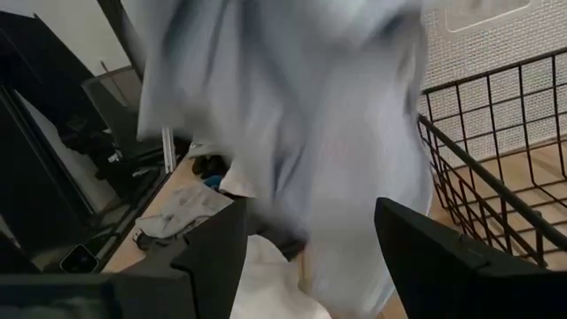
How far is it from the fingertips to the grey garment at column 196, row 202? It's 32.0 centimeters.
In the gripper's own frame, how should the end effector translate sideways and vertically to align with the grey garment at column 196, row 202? Go 13.9 centimeters left and 13.6 centimeters down.
